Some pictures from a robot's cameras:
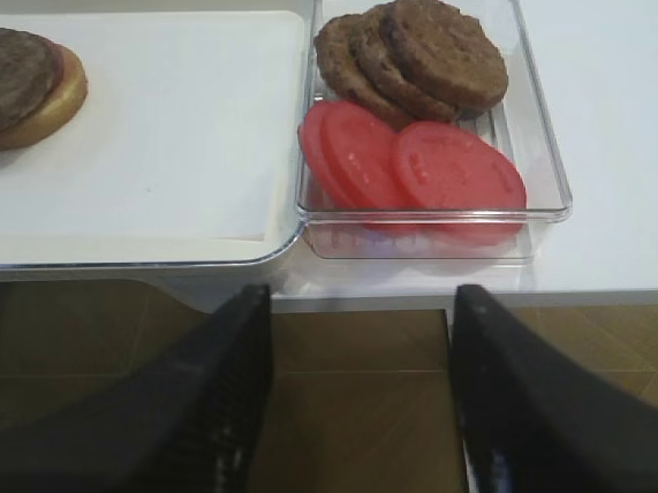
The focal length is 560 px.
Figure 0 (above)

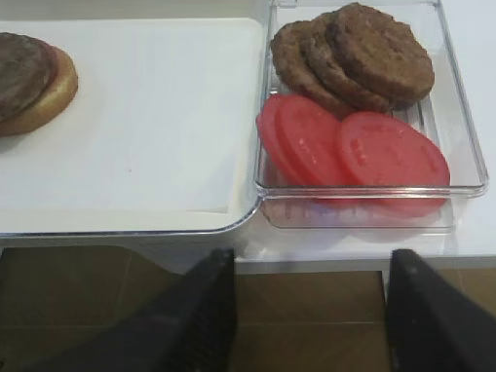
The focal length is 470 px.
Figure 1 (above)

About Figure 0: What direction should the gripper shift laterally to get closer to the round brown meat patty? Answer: right
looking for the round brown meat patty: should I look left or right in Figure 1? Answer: right
